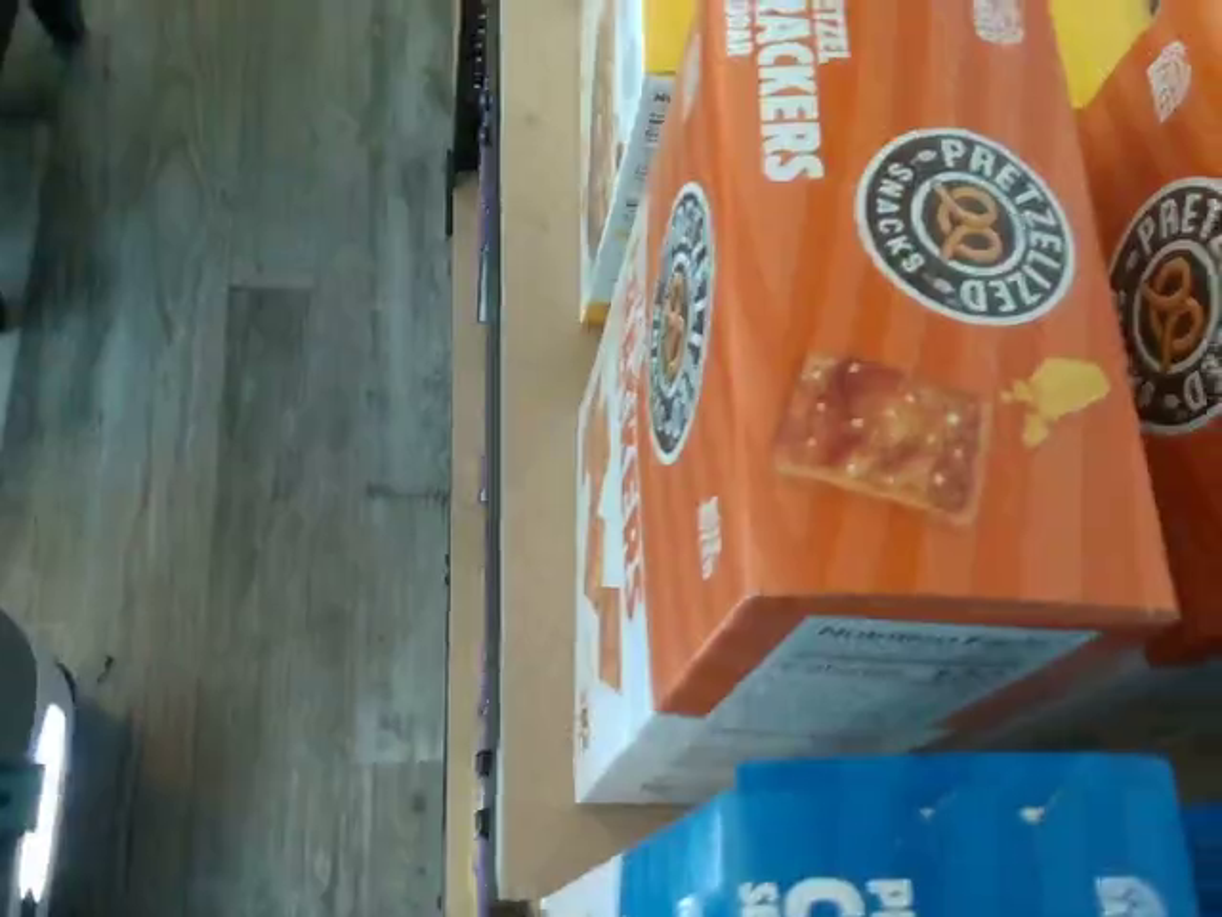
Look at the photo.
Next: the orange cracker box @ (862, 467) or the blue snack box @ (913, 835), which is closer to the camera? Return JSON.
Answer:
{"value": "blue snack box"}
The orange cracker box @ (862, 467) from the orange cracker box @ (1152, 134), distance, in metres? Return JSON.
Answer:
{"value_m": 0.143}
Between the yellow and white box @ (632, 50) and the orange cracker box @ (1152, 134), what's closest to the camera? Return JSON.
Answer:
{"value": "orange cracker box"}
